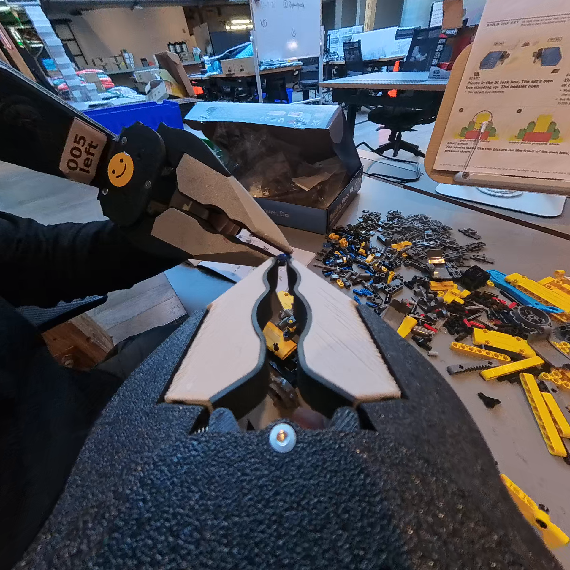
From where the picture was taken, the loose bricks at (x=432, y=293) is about 34.0 cm away.
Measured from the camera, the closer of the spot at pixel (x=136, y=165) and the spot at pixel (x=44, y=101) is the spot at pixel (x=44, y=101).
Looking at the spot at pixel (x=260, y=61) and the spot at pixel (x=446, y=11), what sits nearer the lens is the spot at pixel (x=446, y=11).
